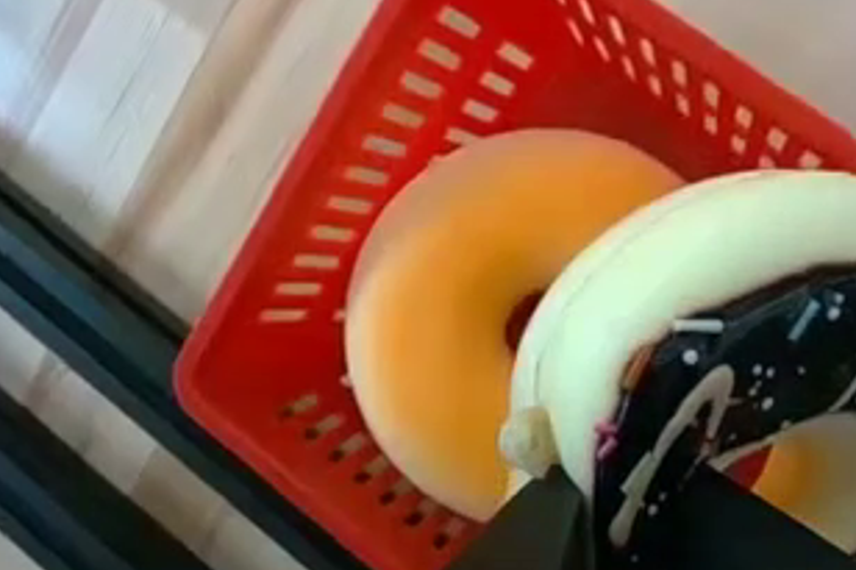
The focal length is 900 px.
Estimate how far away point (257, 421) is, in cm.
18.3
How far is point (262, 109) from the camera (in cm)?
23.0
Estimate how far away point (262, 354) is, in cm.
18.6
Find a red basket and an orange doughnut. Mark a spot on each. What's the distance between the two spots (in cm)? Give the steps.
Red basket: at (482, 79), depth ≈ 17.8 cm
Orange doughnut: at (457, 304), depth ≈ 17.6 cm
Gap across the image ≈ 4.5 cm
Depth gap = 17.8 − 17.6 = 0.2 cm
Distance = √(gap across the image² + depth gap²) = √(4.5² + 0.2²) = 4.5 cm
